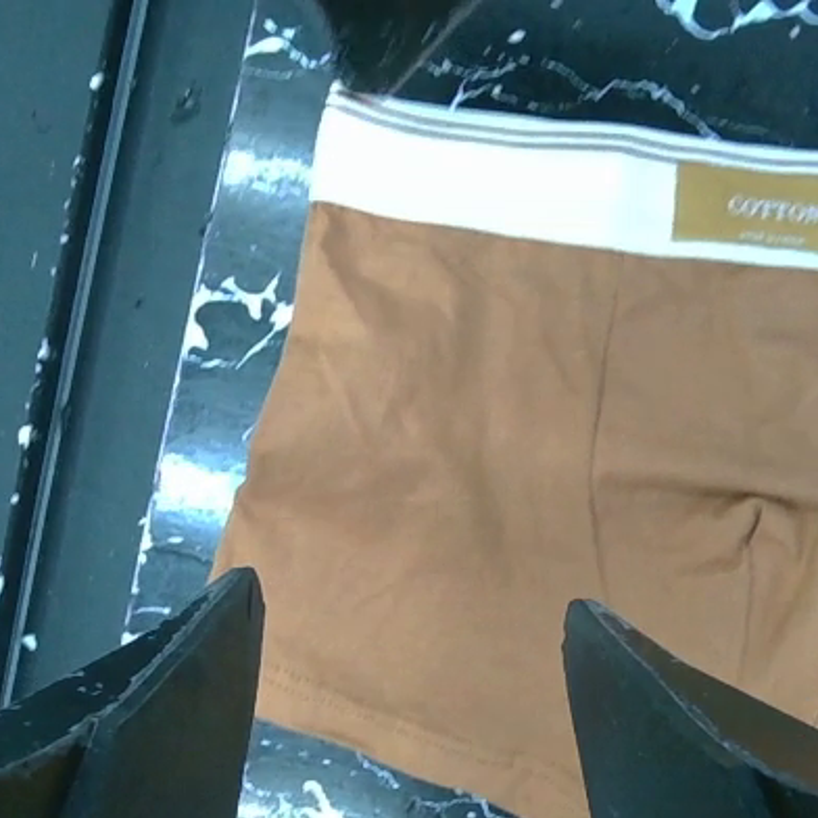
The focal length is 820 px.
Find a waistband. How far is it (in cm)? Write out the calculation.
Location: (629, 188)
Opposite edges: (688, 256), (699, 138)
Apparent size = √((699 - 688)² + (256 - 138)²) = 119 px
Real size ≈ 3.6 cm
Distance = focal length × real size / apparent size = 820 × 3.6 / 119 = 24.8 cm
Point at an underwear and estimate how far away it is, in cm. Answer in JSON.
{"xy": [735, 395], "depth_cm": 24.7}
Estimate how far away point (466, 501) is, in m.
0.256
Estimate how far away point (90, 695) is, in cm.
9.8
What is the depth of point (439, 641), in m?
0.259
